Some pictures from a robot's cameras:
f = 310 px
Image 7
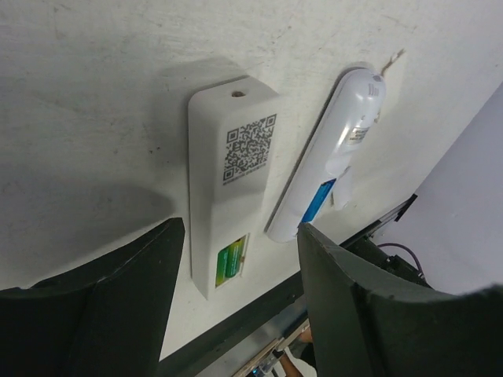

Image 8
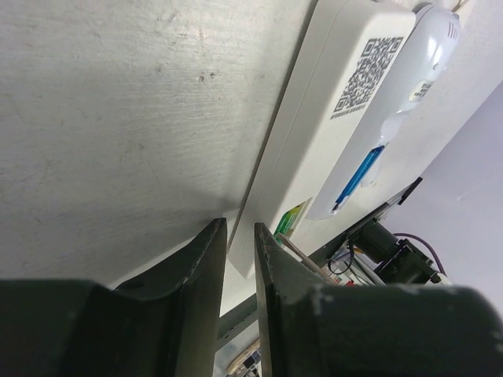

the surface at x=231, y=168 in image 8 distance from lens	13 cm.
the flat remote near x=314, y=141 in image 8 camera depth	11 cm.
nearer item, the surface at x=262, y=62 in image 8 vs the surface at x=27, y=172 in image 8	The surface at x=27, y=172 in image 8.
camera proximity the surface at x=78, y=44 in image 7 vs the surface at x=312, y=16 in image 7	The surface at x=78, y=44 in image 7.
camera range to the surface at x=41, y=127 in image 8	6 cm.
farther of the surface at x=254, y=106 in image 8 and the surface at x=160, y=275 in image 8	The surface at x=254, y=106 in image 8.
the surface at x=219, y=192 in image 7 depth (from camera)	13 cm.
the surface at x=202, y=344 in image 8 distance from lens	9 cm.
